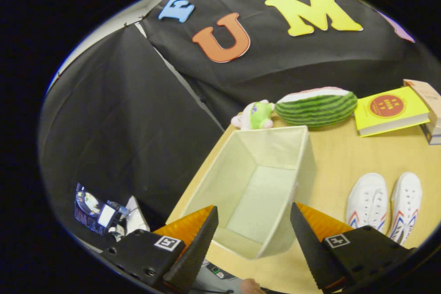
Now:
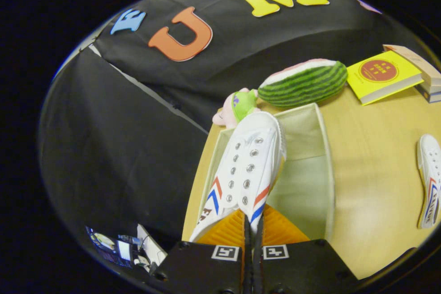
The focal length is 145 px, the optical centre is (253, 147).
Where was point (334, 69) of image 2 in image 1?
[343, 99]
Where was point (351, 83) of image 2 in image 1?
[357, 114]
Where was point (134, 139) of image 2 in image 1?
[156, 120]
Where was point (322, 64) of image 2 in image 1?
[333, 93]
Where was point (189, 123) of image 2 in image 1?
[210, 118]
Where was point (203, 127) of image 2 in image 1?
[221, 124]
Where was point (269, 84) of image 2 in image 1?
[284, 102]
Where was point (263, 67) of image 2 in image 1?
[287, 84]
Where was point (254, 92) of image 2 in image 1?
[272, 106]
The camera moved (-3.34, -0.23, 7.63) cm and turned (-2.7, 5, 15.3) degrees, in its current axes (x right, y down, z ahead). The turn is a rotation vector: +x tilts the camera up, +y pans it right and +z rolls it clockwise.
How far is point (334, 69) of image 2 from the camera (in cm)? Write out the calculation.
Match in image 1: (343, 99)
Lens distortion: too large to triangulate
Depth by eye ≈ 29.7 cm
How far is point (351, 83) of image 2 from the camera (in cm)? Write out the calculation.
Match in image 1: (357, 114)
Lens distortion: too large to triangulate
Depth by eye ≈ 31.6 cm
